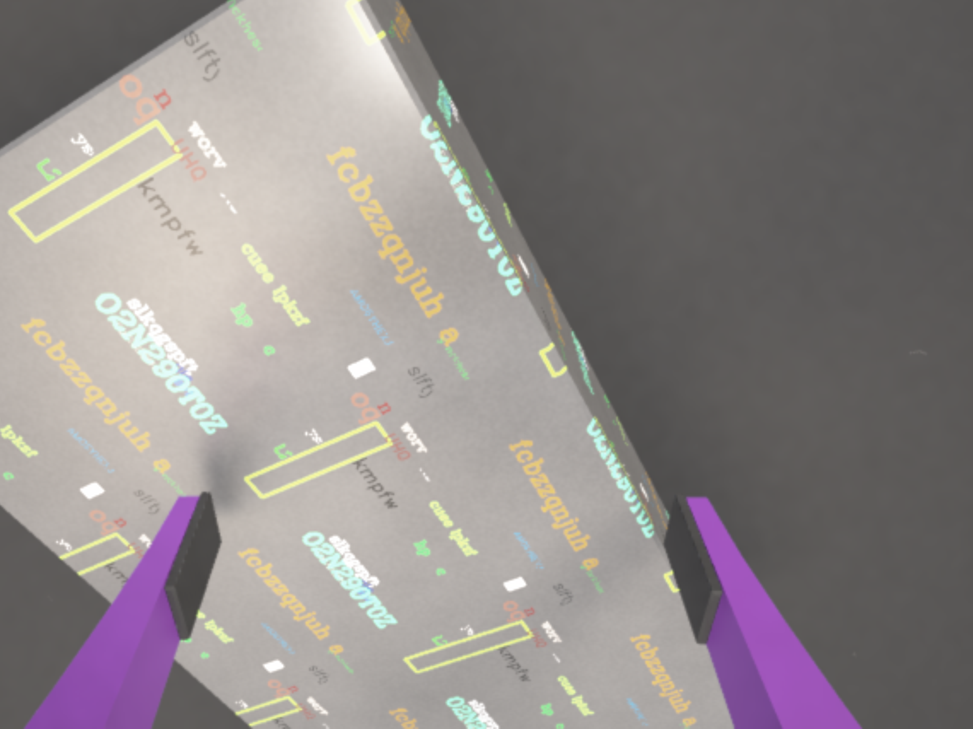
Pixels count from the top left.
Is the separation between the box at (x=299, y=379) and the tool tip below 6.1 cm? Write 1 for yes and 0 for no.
1
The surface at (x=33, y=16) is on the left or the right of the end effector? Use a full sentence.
To reach the surface at (x=33, y=16), the hand has to go left.
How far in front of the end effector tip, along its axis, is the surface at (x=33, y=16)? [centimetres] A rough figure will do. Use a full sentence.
Looking down the gripper's axis, the fingertips are behind the surface at (x=33, y=16) by 4 cm.
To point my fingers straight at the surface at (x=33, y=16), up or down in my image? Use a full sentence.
Going by the hand-eye camera, the hand must shift toward the surface at (x=33, y=16) up.
